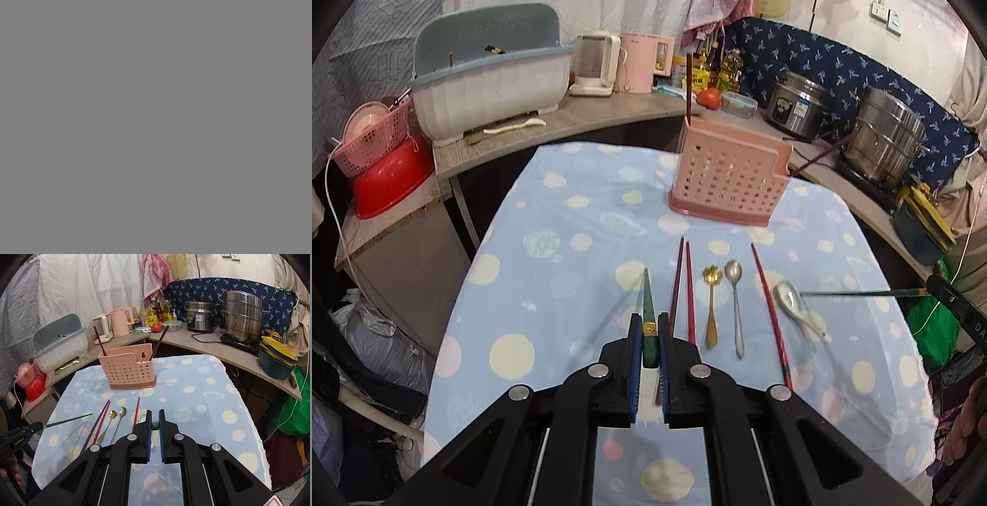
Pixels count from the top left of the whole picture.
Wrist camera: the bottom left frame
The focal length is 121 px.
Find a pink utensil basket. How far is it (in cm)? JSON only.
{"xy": [127, 370], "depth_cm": 39.9}
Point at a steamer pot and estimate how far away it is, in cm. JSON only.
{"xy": [244, 316], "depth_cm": 45.4}
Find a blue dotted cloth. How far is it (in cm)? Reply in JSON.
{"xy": [194, 390], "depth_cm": 39.2}
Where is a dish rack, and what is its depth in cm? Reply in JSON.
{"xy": [60, 345], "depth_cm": 52.2}
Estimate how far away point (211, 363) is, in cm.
47.9
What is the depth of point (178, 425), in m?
0.306
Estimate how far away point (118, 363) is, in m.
0.380
